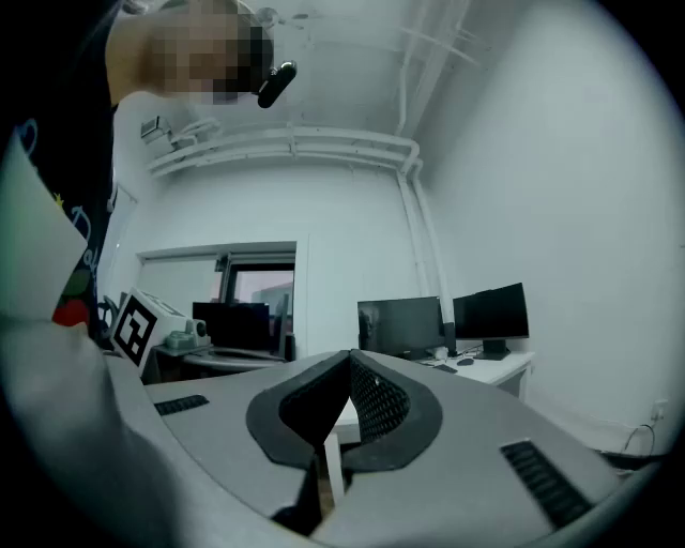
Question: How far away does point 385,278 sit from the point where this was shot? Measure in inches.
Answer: 54.2

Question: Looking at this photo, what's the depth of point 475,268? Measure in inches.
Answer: 46.9

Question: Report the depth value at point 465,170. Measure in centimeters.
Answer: 123.0

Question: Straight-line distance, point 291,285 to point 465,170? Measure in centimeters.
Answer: 199.0

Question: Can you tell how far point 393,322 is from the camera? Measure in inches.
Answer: 40.5

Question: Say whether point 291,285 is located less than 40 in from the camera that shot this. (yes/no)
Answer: No.

